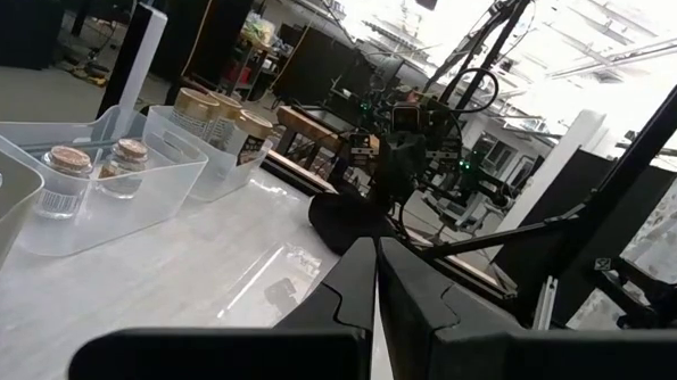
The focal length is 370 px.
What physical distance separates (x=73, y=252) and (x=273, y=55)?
4216mm

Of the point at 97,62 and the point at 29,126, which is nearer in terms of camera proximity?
the point at 29,126

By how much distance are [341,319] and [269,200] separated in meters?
0.588

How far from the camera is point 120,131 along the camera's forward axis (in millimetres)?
466

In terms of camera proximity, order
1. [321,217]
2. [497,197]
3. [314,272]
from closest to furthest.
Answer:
[314,272] < [321,217] < [497,197]

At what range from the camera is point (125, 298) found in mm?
305

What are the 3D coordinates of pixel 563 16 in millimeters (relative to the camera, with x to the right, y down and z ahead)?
(2462, -1895, 3955)

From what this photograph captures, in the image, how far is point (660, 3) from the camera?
332.6cm

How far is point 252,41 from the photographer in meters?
4.133

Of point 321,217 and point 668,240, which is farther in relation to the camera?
point 668,240

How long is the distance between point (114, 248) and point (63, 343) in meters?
0.117

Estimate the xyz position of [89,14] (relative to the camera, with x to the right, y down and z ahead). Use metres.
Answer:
(-2.417, -1.707, 3.596)

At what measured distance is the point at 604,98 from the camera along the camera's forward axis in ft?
13.899

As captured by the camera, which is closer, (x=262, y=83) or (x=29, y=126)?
(x=29, y=126)

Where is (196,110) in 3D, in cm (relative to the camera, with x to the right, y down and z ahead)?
(-20.5, -11.4, 53.4)

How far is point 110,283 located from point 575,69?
17.238 ft

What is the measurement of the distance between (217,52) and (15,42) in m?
1.507

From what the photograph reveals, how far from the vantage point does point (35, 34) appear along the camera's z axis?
2.690 metres

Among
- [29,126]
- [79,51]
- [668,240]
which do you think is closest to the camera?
[29,126]

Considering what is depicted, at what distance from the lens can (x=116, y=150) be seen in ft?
1.334

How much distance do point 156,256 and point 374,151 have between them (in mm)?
368

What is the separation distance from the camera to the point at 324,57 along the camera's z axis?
3826mm

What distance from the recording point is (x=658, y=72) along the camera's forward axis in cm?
387.2
